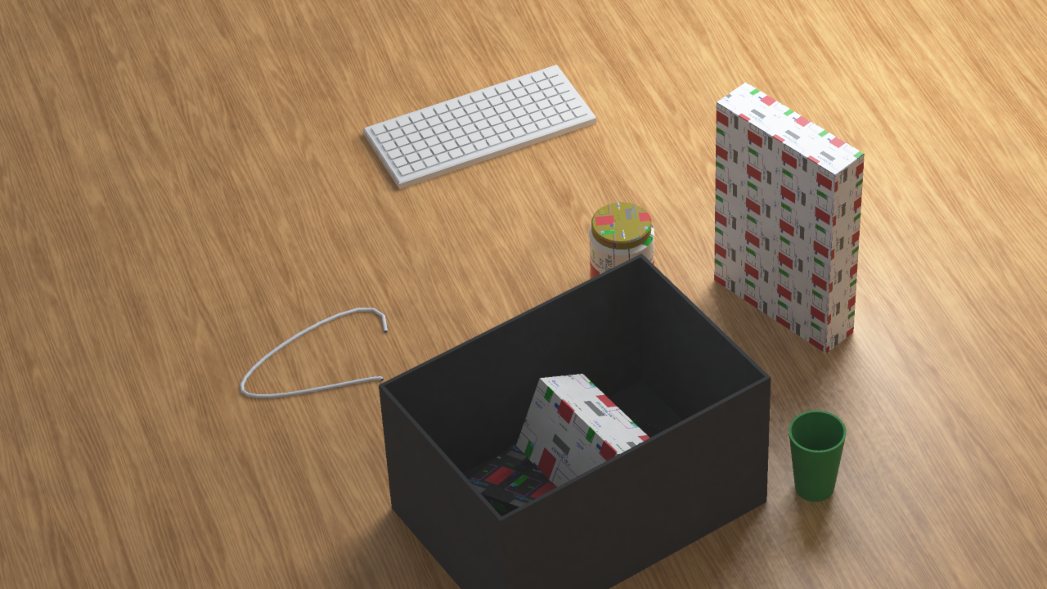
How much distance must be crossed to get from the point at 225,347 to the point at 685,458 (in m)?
0.70

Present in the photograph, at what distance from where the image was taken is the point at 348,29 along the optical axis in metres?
4.17

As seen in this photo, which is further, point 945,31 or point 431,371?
point 945,31

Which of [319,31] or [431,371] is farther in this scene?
[319,31]

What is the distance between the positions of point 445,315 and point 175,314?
35.7cm

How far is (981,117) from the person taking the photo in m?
3.98

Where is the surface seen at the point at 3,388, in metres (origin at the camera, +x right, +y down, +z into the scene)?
(-0.671, 0.122, 3.676)

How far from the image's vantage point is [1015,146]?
393.5cm

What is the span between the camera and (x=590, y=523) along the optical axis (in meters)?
3.30

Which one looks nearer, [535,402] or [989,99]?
[535,402]

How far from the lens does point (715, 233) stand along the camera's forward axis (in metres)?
3.71

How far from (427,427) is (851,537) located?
0.53m

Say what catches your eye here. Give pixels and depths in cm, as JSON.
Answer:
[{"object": "keyboard", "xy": [478, 126], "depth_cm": 398.2}, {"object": "box", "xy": [574, 428], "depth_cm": 337.1}]

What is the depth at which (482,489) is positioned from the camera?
344.5cm

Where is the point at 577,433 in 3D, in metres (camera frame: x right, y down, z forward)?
(0.063, 0.165, 3.368)

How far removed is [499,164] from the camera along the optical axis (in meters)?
3.95

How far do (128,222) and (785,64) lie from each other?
3.153ft

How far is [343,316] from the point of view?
3746 mm
